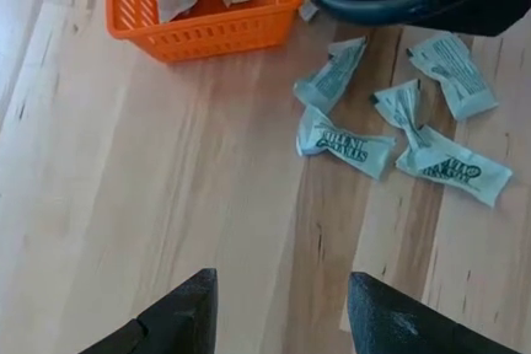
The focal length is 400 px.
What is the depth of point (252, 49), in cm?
27.1
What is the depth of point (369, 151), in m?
0.24
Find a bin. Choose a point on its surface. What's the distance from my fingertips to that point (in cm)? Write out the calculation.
Where the fingertips would meet: pixel (289, 293), depth ≈ 11.0 cm
Bin: pixel (202, 25), depth ≈ 22.2 cm
Forward = object depth - fingertip depth = 22.2 - 11.0 = 11.2 cm
Right of the fingertips ≈ -3.8 cm
Down from the fingertips ≈ -13.1 cm
Total distance = √(forward² + right² + down²) = √(11.2² + (-3.8)² + (-13.1)²) = 17.6 cm
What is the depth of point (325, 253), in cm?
24.8
